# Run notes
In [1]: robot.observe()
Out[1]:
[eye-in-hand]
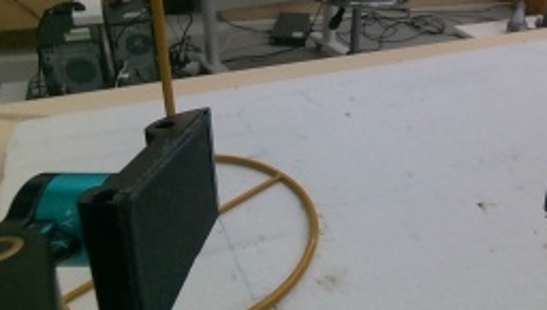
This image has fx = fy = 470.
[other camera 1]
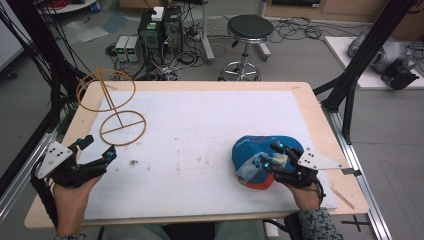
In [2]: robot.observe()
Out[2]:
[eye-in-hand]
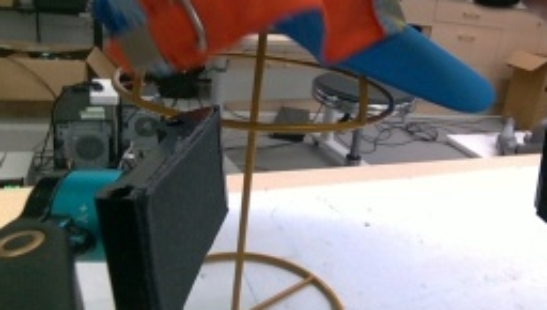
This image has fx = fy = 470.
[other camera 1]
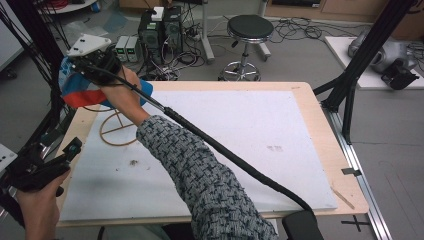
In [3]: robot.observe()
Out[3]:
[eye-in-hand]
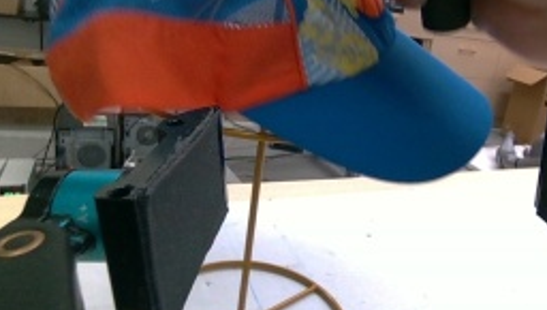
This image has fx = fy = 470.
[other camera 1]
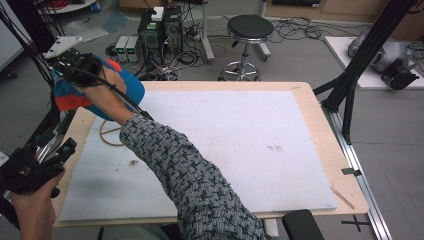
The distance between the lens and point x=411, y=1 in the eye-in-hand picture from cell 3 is 210 millimetres.
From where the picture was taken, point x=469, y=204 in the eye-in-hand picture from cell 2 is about 549 millimetres away.
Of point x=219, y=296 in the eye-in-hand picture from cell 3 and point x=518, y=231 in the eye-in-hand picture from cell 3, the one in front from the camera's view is point x=219, y=296 in the eye-in-hand picture from cell 3.
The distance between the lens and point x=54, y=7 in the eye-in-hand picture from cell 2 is 2770 millimetres.
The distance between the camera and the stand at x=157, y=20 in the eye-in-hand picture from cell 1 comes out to 230 millimetres.
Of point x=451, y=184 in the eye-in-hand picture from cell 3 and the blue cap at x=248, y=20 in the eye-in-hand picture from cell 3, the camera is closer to the blue cap at x=248, y=20 in the eye-in-hand picture from cell 3.
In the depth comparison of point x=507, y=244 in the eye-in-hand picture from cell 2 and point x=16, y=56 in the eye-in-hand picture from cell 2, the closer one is point x=507, y=244 in the eye-in-hand picture from cell 2.
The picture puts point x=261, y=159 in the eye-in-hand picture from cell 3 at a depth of 306 millimetres.
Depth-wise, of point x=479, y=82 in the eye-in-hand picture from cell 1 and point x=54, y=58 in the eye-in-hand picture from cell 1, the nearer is point x=479, y=82 in the eye-in-hand picture from cell 1.
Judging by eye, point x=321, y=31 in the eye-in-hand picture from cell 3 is 192 millimetres from the camera.
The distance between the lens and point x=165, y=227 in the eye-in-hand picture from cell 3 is 75 millimetres.
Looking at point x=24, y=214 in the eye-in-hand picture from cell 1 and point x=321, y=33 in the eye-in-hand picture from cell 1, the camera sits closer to point x=24, y=214 in the eye-in-hand picture from cell 1.
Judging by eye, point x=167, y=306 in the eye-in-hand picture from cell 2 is 78 millimetres from the camera.
